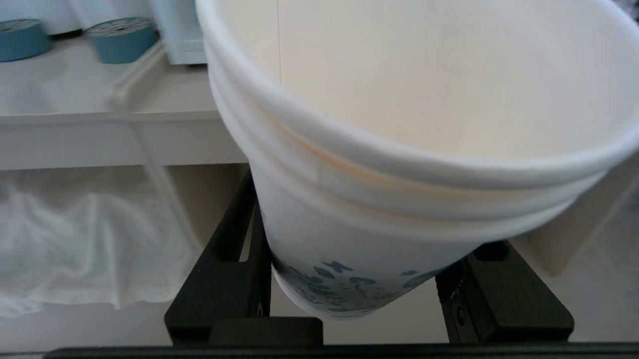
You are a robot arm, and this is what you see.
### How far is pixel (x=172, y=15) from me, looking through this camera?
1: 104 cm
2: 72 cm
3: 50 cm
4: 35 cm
3

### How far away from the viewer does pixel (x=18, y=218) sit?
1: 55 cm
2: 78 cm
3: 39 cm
2

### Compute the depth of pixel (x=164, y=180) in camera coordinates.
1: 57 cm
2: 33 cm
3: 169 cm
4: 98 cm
1

